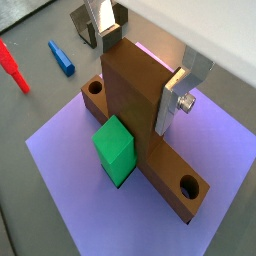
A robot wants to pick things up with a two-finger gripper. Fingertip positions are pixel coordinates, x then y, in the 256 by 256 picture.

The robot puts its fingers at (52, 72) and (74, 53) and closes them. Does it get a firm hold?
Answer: Yes

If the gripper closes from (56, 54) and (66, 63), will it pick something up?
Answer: No

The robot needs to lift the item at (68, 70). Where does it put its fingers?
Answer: [[53, 64], [68, 53]]

